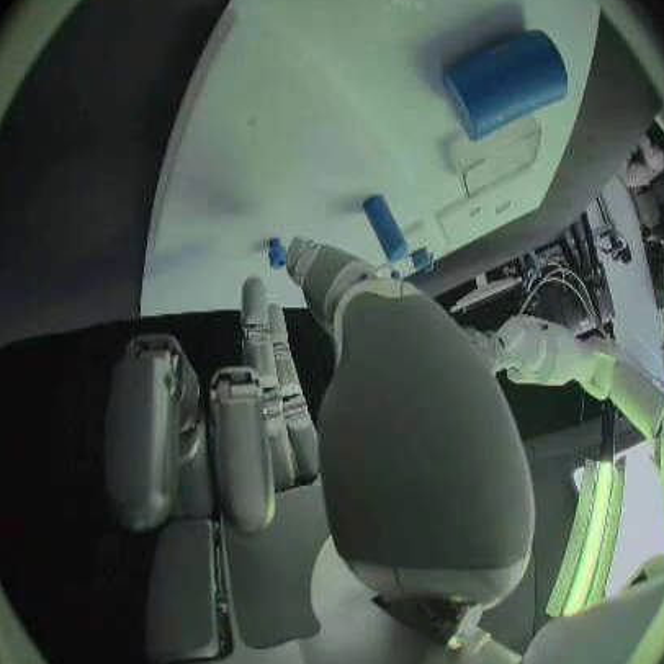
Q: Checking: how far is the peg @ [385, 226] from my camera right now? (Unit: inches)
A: Around 5.4 inches
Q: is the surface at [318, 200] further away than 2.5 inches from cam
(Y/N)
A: Y
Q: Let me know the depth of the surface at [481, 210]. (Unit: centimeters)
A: Around 20.6 centimeters
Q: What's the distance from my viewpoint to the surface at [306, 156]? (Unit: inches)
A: Around 4.2 inches
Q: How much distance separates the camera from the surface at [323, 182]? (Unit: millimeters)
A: Around 127 millimeters
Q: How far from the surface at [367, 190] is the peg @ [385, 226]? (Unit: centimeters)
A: Around 3.1 centimeters
